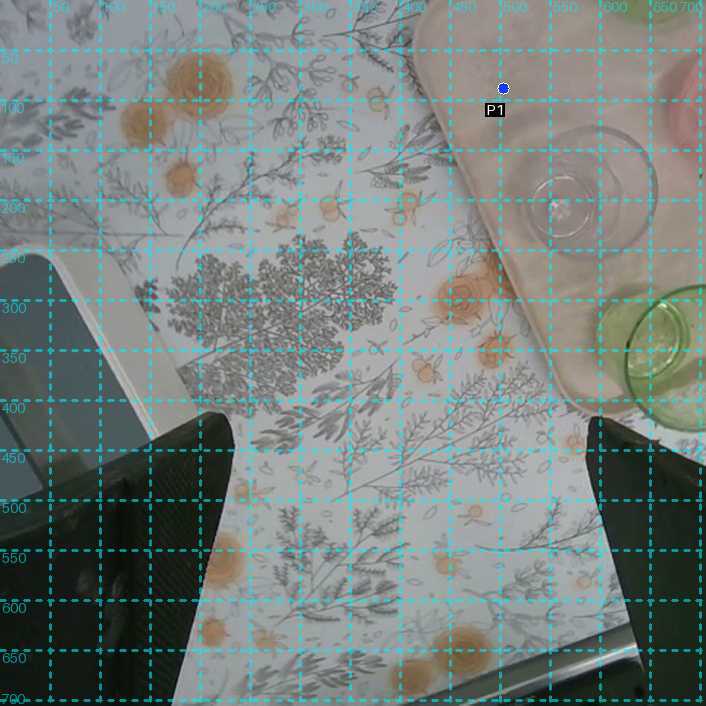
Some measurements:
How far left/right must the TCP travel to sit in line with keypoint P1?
right: 55mm
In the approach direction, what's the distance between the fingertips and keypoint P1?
255mm
